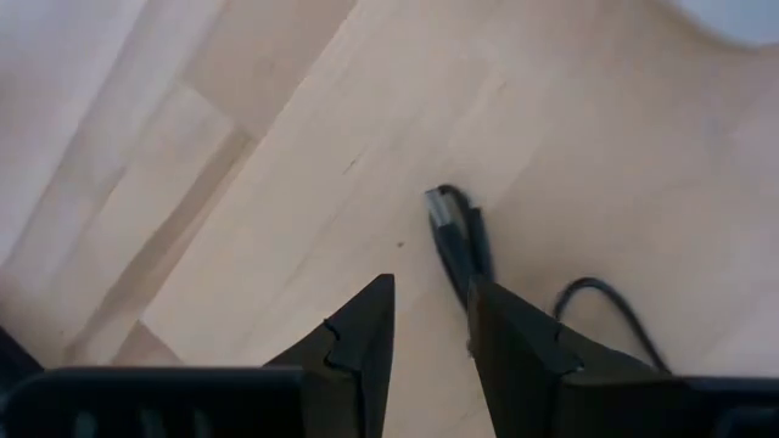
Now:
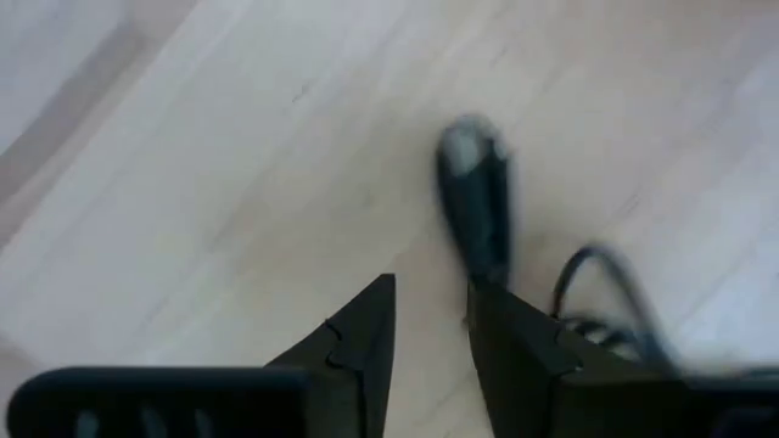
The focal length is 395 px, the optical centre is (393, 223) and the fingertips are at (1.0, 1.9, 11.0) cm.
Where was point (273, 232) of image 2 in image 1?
[331, 269]
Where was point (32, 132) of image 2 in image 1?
[181, 207]
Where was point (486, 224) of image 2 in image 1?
[469, 260]
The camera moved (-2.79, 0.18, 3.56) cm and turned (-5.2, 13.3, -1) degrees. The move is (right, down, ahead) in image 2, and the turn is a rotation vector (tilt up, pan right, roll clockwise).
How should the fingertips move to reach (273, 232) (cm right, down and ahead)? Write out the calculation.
Match in image 1: (331, 269)
Lens distortion: small
With the camera's turn undone = (331, 269) rotated by (5.2, -13.3, 1) degrees = (232, 233)
Parallax in x = 232 - 273 = -41 px
Pixels from centre = 232 - 393 = -161 px
Depth = (focal length × move right - pixels from centre × move ahead) / parallax = (395 × (-2.79) - (-161) × 3.56) / (-41) = (-1102.05 - (-573.16)) / (-41) = -528.89 / (-41) = 12.9 cm
Right of the camera = (x - centre x) × depth / focal length = (273 - 393) × 12.9 / 395 = -3.9 cm
Down from the camera = (y - centre y) × depth / focal length = (232 - 223) × 12.9 / 395 = 0.3 cm
Offset = (right, down, depth) - fingertips = (-3.9, 0.3, 12.9) - (1.0, 1.9, 11.0) = (-4.9, -1.6, 1.9) cm
Is that point where the fingertips would close? no
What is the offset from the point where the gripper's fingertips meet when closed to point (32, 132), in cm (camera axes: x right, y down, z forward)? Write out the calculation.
Match in image 1: (181, 207)
Lens distortion: small
With the camera's turn undone = (181, 207) rotated by (5.2, -13.3, 1) degrees = (41, 159)
Parallax in y = 159 - 132 = 27 px
Pixels from centre = 159 - 223 = -64 px
Depth = (focal length × move down - pixels from centre × move ahead) / parallax = (395 × 0.18 - (-64) × 3.56) / 27 = (71.1 - (-227.84)) / 27 = 298.94 / 27 = 11.1 cm
Right of the camera ≈ -10.3 cm
Down from the camera ≈ -2.6 cm
Offset = (right, down, depth) - fingertips = (-10.3, -2.6, 11.1) - (1.0, 1.9, 11.0) = (-11.3, -4.5, 0.1) cm
Is that point where the fingertips would close? no
